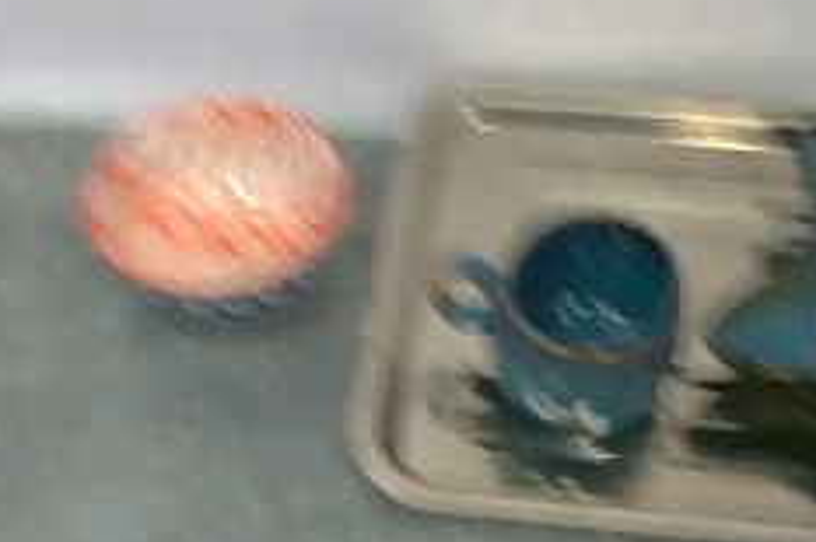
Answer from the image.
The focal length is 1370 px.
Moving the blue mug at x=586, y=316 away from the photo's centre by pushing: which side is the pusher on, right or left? left
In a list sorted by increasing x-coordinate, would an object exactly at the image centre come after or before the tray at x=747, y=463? before
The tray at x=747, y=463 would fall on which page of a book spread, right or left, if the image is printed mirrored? left
